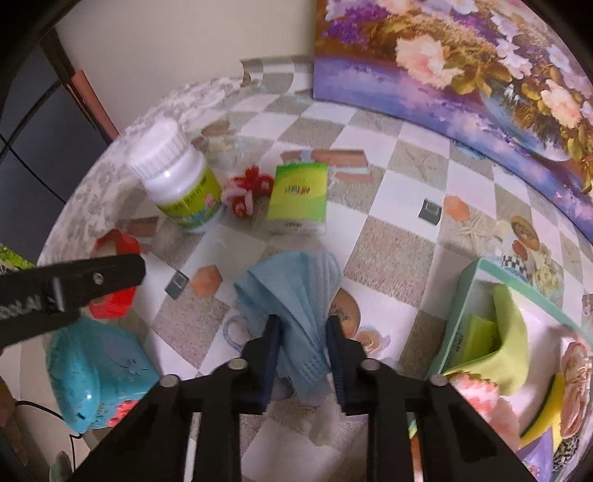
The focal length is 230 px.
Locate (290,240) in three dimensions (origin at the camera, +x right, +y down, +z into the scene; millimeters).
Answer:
(-9, -17, 192)

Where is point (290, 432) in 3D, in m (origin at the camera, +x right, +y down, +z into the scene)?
(-0.007, 0.125, 0.132)

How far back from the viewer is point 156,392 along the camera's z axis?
0.06 metres

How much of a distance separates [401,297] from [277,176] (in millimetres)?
146

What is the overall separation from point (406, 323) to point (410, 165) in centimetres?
16.3

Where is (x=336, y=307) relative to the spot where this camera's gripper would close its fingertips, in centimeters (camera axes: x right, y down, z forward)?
(2.5, -0.2, 3.6)

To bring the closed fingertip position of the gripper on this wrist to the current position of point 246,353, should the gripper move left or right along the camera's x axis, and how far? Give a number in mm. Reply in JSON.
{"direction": "left", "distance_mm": 24}

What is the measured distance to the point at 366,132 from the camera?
23.8 cm

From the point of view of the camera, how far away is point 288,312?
0.12 meters

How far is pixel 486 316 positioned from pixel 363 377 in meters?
0.15

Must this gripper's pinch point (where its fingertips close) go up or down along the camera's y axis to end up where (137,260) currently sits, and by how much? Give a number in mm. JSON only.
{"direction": "up", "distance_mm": 37}

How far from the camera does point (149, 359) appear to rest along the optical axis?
0.537 ft

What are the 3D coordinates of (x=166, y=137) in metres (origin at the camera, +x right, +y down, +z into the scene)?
(-0.091, -0.084, 0.120)

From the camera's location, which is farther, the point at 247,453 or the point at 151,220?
the point at 151,220

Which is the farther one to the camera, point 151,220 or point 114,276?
point 151,220

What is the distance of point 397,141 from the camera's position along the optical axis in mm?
227

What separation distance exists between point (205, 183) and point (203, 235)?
0.06 meters

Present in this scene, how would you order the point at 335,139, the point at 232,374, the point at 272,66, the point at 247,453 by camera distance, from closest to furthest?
the point at 232,374 < the point at 247,453 < the point at 335,139 < the point at 272,66

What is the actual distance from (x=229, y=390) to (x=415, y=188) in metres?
0.22

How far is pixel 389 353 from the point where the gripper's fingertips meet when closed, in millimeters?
72

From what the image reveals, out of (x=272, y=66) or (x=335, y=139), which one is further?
(x=272, y=66)

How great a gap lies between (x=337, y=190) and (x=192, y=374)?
20.9 cm

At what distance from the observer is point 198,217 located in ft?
0.60

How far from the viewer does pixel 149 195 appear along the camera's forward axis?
5.96 inches

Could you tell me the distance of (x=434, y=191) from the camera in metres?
0.19

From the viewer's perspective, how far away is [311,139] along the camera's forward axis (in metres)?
0.24

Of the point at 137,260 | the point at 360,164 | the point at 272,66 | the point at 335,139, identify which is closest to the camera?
the point at 137,260
